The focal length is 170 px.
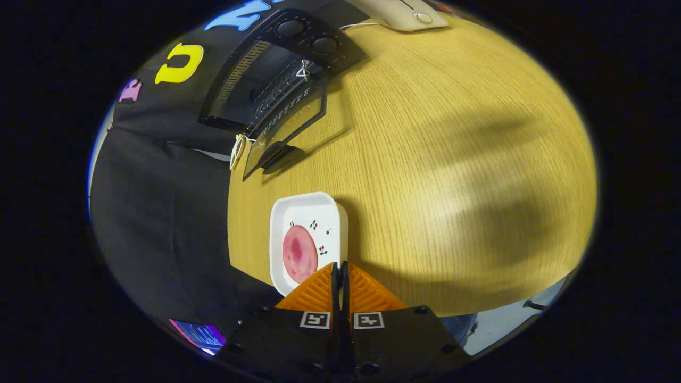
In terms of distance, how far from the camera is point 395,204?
14.5 centimetres

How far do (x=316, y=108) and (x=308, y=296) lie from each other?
20.2 centimetres

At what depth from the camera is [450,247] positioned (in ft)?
0.36

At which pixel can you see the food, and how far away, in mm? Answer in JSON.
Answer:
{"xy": [299, 253], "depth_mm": 195}

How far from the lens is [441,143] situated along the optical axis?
119 millimetres

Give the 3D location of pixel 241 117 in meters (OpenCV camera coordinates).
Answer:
(-0.237, -0.212, 0.308)

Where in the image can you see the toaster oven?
(276, 80)

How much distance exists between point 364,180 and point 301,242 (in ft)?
0.36

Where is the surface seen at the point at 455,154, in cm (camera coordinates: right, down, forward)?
(8.5, -3.9, 11.2)

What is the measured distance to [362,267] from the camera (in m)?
0.16

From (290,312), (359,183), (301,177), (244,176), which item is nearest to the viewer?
(290,312)

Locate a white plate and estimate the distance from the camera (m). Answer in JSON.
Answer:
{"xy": [324, 208], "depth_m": 0.184}

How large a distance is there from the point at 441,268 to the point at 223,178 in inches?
42.35

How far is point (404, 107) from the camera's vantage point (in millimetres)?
146

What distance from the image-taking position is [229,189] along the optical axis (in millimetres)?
618

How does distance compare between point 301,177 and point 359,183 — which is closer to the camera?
point 359,183

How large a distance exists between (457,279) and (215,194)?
1049 millimetres

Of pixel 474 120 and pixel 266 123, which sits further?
pixel 266 123

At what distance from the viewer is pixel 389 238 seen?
0.15m

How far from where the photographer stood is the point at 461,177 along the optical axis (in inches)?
4.27
